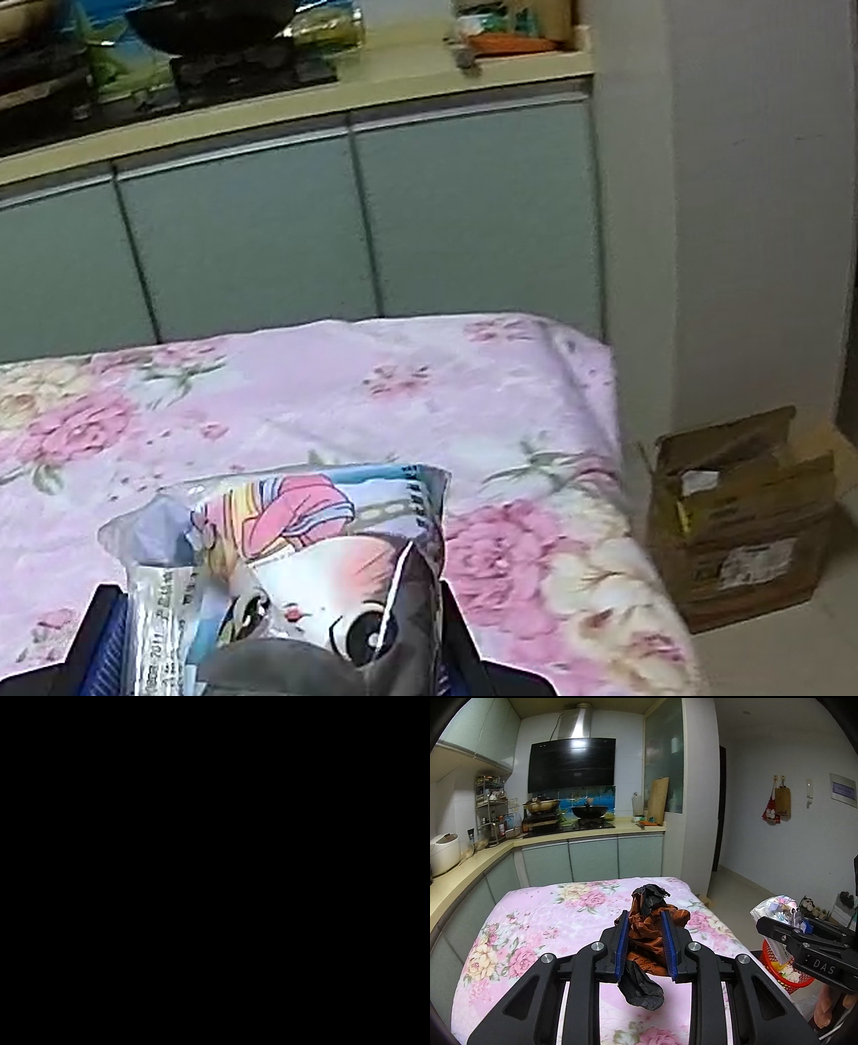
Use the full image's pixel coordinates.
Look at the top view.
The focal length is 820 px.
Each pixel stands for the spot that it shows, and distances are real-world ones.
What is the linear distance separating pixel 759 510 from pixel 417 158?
713 millimetres

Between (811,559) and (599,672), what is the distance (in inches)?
39.69

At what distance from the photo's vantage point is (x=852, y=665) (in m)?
1.03

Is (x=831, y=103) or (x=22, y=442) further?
(x=831, y=103)

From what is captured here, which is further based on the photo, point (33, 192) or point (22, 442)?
point (33, 192)

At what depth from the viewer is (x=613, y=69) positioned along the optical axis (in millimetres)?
1113

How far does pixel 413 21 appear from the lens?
1.64 meters

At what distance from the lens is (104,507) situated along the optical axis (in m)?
0.42

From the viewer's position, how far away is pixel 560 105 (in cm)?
121.3

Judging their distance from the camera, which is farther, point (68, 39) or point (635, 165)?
point (68, 39)

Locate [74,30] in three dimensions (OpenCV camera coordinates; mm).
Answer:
(-714, -687, 1508)

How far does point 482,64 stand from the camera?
1171mm

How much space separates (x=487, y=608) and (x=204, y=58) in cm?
126.2

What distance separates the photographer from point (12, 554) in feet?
1.26

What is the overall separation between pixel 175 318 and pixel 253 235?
7.20 inches

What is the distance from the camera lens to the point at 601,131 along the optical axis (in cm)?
121.8

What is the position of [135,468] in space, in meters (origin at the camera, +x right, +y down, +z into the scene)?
(-0.169, 0.069, 0.447)
